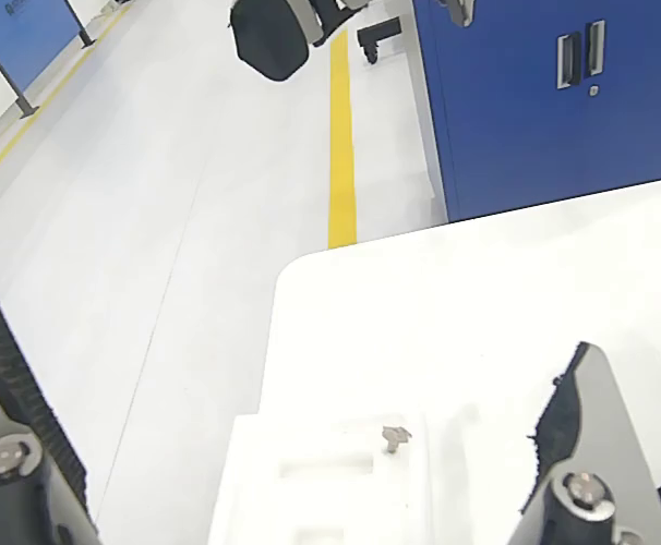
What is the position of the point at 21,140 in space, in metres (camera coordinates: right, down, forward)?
(-2.185, -0.944, 3.613)

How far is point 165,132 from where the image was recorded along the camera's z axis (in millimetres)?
2877

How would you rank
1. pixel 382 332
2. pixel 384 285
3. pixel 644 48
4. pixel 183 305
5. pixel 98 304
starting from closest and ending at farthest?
pixel 382 332
pixel 384 285
pixel 644 48
pixel 183 305
pixel 98 304

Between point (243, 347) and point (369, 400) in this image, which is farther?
point (243, 347)

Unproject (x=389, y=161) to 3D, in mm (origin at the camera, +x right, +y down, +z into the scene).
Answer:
(220, -410, 2004)

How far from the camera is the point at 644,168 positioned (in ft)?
4.241

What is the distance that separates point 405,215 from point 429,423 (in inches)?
50.44

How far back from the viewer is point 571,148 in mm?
1263

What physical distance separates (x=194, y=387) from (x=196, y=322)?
267 mm

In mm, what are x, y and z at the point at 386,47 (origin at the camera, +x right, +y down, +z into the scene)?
(284, -1144, 2764)

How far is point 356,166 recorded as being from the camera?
2.054m

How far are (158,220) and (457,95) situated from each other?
1448 millimetres

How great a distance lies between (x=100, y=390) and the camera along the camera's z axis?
5.117 ft

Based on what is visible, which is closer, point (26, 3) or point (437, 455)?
point (437, 455)

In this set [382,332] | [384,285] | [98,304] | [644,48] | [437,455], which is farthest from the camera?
[98,304]

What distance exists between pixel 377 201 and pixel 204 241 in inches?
26.35

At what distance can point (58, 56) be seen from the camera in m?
4.743

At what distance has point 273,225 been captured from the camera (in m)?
1.927

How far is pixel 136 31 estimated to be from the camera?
472.5cm

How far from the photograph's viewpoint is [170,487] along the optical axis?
1.237 meters

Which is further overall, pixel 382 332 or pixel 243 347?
pixel 243 347

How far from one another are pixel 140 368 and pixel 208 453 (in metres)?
0.443

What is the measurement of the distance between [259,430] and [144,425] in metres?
1.014
